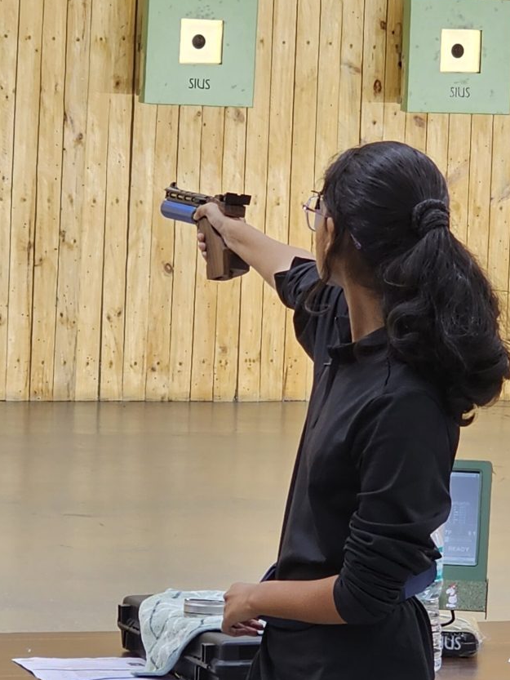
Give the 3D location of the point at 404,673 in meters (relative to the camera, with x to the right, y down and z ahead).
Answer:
(0.17, 0.38, 2.99)

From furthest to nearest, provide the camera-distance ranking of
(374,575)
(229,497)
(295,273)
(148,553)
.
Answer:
(229,497) → (148,553) → (295,273) → (374,575)

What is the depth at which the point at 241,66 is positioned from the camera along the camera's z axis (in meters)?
14.4

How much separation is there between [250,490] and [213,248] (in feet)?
18.8

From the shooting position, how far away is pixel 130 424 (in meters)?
13.2

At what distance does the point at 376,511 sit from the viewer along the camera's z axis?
9.34 feet

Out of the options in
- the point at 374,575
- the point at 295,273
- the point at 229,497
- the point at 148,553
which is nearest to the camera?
the point at 374,575

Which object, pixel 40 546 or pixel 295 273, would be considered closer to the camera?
pixel 295 273

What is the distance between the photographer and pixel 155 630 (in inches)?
158

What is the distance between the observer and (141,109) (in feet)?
47.4

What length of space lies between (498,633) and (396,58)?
1067 cm

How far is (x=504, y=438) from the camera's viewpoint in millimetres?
13141

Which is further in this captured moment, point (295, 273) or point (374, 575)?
point (295, 273)

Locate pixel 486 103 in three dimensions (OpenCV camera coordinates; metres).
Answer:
(1.33, -1.36, 14.97)

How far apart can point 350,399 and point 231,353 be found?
38.8 feet

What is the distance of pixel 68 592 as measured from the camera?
7549 millimetres

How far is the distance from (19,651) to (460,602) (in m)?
0.85

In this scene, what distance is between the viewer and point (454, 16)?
14889 millimetres

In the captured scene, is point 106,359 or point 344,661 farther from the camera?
point 106,359

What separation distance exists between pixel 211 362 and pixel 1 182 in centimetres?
162

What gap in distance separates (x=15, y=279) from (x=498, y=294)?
11.3m

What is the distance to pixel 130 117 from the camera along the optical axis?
567 inches

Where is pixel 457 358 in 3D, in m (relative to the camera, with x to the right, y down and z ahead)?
(0.22, 0.02, 2.89)
